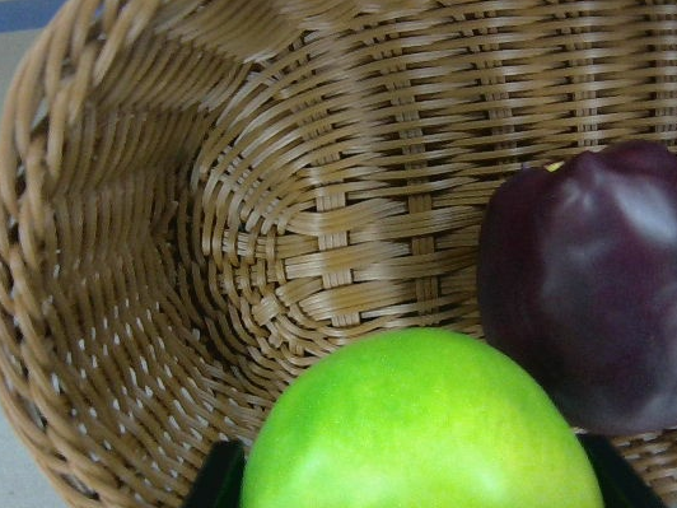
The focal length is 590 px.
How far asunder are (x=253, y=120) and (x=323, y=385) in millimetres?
106

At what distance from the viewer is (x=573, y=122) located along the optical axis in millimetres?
215

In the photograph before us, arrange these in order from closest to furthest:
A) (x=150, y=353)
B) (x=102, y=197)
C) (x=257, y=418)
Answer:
(x=102, y=197), (x=150, y=353), (x=257, y=418)

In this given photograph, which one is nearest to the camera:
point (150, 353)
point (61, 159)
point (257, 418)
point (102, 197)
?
point (61, 159)

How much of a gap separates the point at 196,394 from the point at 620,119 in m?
0.187

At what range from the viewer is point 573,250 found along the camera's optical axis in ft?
0.536

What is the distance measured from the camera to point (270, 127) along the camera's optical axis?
0.209m

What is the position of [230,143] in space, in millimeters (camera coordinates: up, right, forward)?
(39, -38, 212)

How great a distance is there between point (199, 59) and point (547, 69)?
0.402 ft

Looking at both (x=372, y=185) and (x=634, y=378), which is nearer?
(x=634, y=378)

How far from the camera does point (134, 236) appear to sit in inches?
7.83

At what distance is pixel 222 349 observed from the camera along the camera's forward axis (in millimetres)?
231

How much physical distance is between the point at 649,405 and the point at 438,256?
0.289ft

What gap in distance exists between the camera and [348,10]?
196 millimetres

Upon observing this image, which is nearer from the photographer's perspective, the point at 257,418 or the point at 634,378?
the point at 634,378

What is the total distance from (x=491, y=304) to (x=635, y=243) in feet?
0.157

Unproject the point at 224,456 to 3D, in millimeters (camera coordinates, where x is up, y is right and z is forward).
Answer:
(-47, -26, 140)

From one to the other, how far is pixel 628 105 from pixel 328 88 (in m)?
0.112

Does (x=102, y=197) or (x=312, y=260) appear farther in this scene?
(x=312, y=260)

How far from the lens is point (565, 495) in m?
0.121

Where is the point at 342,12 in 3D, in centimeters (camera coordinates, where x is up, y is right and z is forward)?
(8.0, 0.1, 19.5)

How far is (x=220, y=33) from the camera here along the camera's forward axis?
6.79 inches

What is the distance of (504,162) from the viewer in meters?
0.218
